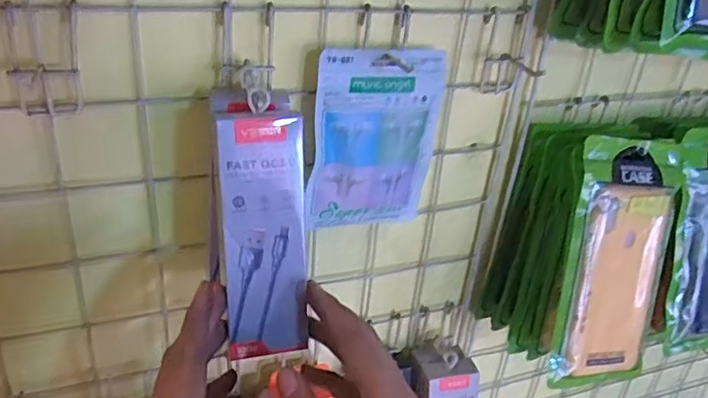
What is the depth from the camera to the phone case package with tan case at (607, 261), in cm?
49.9
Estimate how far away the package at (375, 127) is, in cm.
45.2
